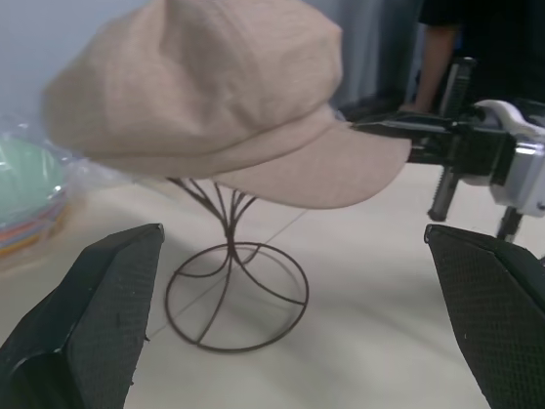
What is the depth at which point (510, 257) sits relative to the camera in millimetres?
76

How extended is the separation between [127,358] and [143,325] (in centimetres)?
1.1

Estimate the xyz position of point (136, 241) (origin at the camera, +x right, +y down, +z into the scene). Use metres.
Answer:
(-0.030, 0.008, 0.082)

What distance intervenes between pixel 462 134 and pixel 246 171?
0.478 feet

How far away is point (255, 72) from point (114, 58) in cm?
8.1

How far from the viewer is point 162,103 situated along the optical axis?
0.219 m

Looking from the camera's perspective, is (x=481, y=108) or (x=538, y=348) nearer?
(x=538, y=348)

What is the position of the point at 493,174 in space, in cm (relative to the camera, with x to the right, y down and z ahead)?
(14.6, -2.0, 25.6)

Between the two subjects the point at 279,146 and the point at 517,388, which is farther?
the point at 279,146

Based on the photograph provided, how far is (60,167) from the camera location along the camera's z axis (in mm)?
545

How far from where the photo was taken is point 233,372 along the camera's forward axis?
0.342m

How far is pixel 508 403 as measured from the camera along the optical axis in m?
0.071

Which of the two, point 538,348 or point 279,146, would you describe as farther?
point 279,146

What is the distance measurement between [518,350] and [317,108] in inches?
8.50

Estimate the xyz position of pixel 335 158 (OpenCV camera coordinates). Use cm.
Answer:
(4.3, -3.1, 26.5)

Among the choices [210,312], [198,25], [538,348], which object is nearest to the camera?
[538,348]

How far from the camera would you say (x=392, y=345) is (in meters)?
0.371

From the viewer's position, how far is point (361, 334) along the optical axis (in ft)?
1.250

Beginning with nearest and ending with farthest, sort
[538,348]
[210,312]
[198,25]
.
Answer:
[538,348] → [198,25] → [210,312]

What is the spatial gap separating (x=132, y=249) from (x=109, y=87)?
6.57 inches

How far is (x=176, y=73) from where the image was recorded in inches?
8.84

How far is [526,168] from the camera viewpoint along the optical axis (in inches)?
9.45

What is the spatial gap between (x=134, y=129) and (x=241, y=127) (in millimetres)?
62
